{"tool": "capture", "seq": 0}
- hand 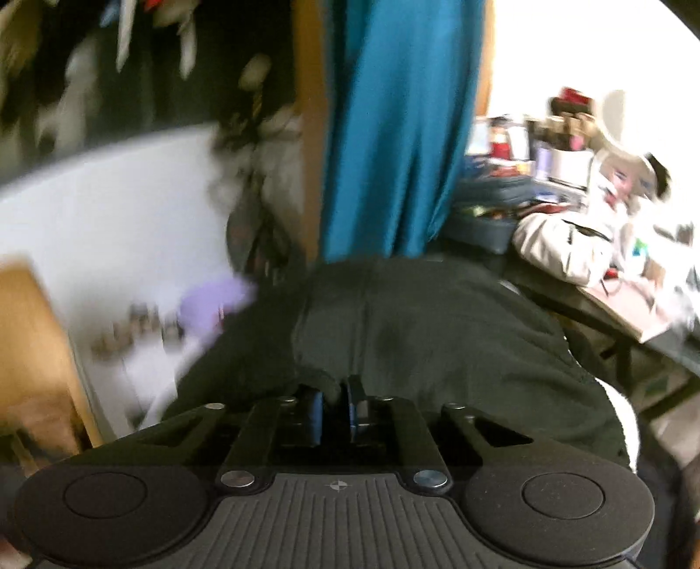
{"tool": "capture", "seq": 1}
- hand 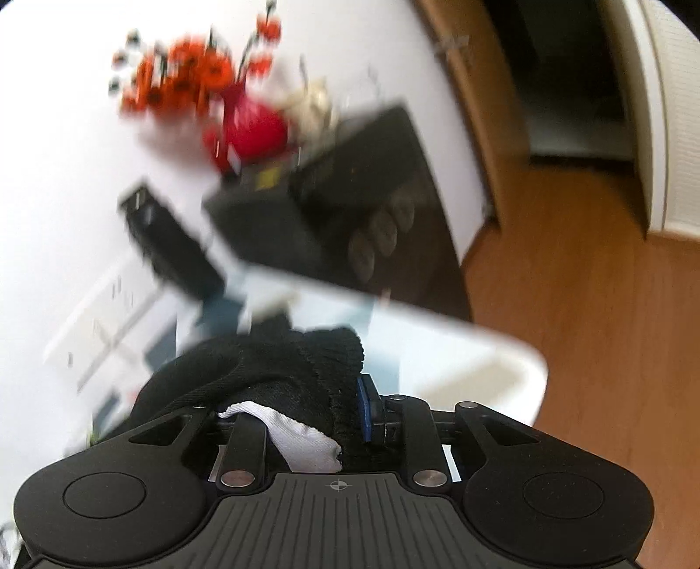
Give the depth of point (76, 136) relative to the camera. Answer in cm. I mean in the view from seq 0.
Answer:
94.6
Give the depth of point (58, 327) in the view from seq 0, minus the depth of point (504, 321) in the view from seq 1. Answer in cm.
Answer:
-42.9
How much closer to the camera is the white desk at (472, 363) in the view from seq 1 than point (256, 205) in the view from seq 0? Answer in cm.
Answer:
113.4
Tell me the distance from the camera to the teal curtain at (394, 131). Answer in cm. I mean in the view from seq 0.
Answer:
49.5
